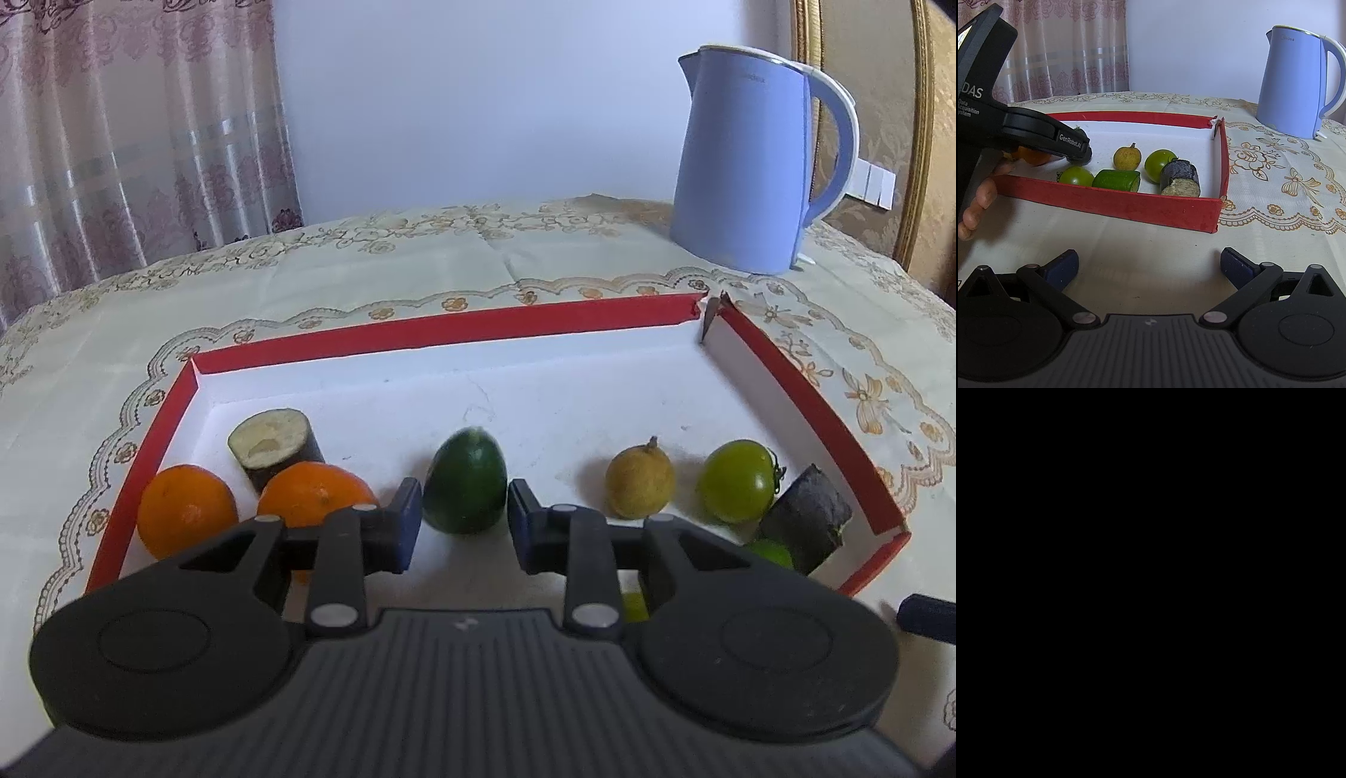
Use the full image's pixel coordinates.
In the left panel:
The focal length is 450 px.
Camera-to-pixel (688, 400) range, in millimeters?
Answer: roughly 223 mm
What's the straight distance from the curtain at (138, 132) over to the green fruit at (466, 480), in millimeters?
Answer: roughly 954 mm
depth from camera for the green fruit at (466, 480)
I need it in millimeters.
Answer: roughly 143 mm
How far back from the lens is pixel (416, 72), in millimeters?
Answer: roughly 872 mm
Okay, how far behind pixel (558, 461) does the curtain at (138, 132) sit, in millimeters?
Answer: roughly 408 mm
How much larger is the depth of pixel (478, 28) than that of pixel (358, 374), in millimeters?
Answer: roughly 542 mm
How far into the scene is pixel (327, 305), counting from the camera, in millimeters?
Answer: roughly 332 mm
